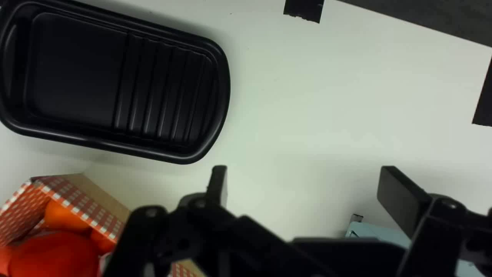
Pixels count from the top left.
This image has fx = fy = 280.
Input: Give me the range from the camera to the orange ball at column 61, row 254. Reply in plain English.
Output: 0.283 m from the camera.
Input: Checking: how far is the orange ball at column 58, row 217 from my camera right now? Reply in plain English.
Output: Around 0.312 m.
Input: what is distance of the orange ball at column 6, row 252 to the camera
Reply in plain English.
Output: That's 0.322 m.
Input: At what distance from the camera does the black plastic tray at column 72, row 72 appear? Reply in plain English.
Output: About 0.328 m.
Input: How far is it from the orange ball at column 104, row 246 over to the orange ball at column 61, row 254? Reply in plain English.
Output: ~0.047 m
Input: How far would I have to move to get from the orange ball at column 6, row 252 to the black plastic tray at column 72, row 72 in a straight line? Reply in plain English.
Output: Approximately 0.218 m.
